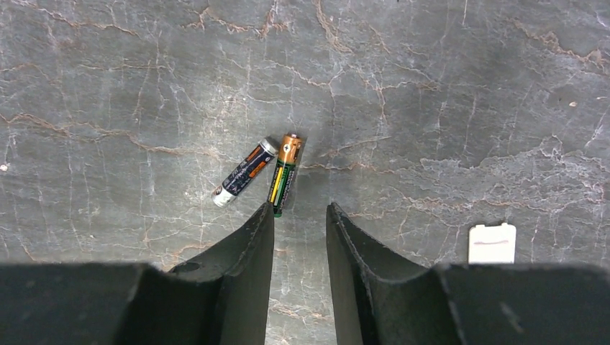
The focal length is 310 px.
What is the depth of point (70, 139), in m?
0.162
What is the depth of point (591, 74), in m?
0.148
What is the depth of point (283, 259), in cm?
17.3
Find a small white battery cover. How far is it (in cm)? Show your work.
Location: (492, 240)
Edges: (469, 243), (515, 243)
Span in the image = 515 - 469 = 46 px
Actual span ≈ 2.4 cm
Depth = focal length · actual span / span in the image = 310 · 2.4 / 46 = 16.2 cm
